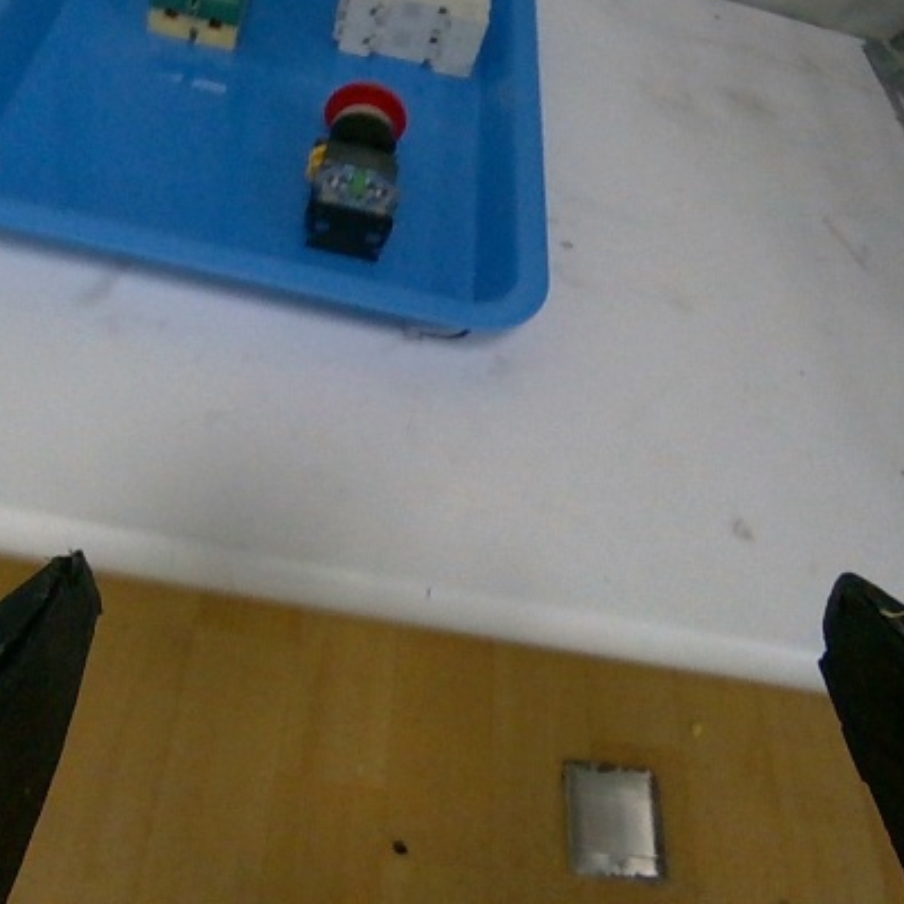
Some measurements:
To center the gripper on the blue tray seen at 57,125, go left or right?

Left

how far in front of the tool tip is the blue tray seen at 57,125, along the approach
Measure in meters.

0.318m

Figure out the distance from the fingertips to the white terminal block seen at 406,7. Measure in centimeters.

41.0cm

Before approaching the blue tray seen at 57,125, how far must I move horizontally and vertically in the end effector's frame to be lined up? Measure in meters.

0.143m left, 0.032m down

